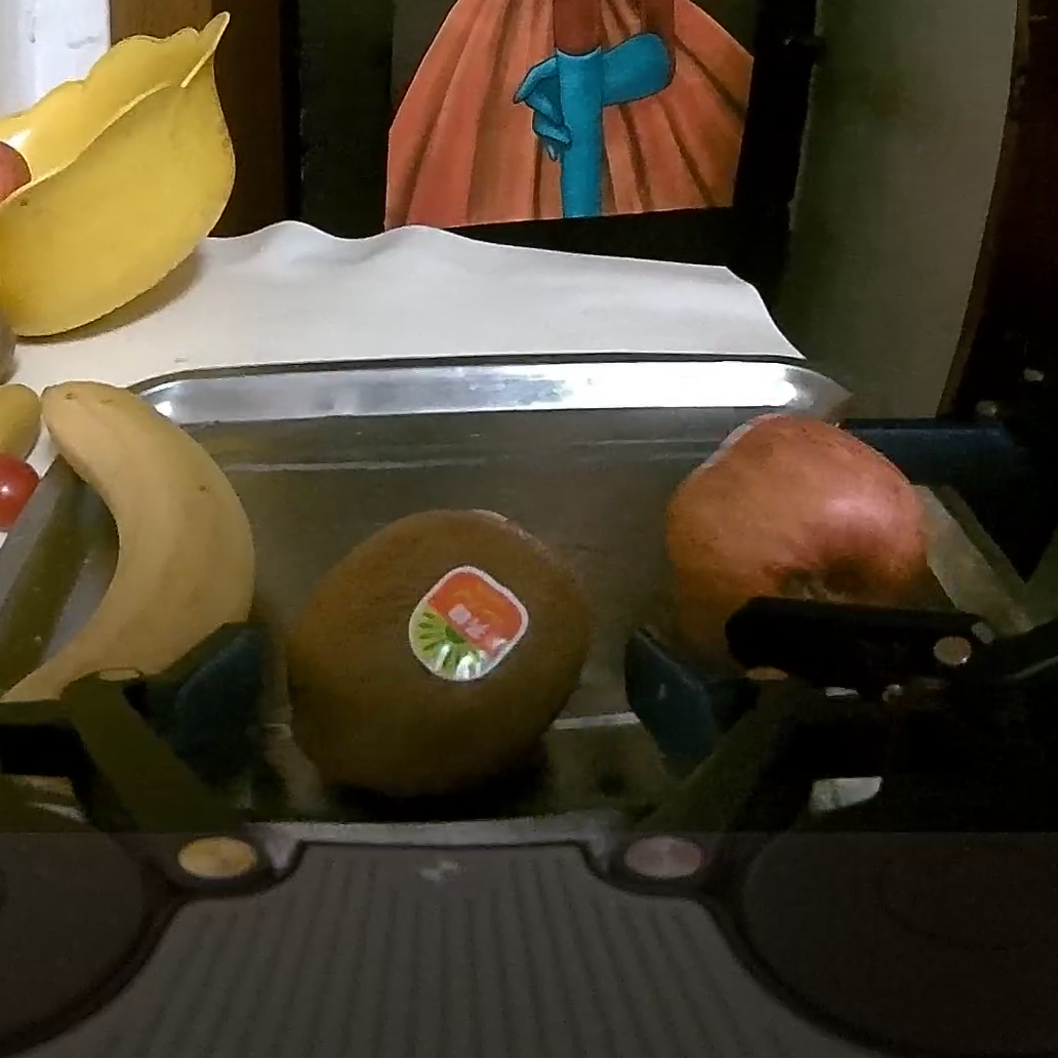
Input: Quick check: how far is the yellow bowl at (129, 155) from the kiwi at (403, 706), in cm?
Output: approx 27.4cm
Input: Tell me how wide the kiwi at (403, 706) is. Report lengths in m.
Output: Looks like 0.050m.
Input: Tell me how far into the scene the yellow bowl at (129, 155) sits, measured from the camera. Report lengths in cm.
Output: Looks like 29.3cm.
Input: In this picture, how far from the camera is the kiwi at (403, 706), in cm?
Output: 12.4cm.
